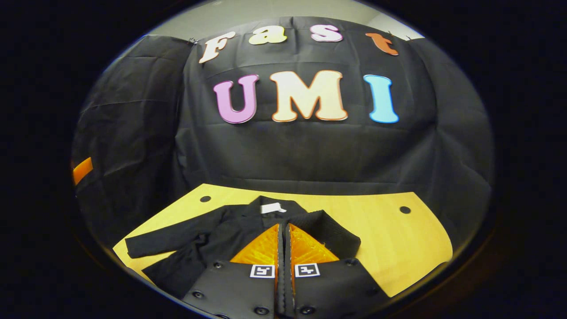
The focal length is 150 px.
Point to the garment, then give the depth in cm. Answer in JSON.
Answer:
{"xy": [208, 239], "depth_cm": 33.1}

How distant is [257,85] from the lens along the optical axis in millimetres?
626

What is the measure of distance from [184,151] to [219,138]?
309mm

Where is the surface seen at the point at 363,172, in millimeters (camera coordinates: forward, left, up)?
(697, -452, 7)

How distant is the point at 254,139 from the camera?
75.3 cm

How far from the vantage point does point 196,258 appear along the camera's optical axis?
0.251 m

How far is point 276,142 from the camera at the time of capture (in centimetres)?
73.4

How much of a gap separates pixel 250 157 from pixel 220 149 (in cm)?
20.3

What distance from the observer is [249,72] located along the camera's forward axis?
0.599 m

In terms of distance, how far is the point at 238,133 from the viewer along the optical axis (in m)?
0.754

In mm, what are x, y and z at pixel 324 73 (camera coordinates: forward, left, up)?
(531, -219, 555)

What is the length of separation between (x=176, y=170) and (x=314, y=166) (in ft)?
2.967

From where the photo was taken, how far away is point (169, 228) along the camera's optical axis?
0.349 metres

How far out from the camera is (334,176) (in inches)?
29.28

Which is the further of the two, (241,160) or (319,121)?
(241,160)

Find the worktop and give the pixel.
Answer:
(398,248)

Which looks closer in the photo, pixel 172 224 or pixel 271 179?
pixel 172 224

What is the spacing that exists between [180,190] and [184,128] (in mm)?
496

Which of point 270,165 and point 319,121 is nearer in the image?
point 319,121

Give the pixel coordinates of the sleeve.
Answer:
(328, 228)
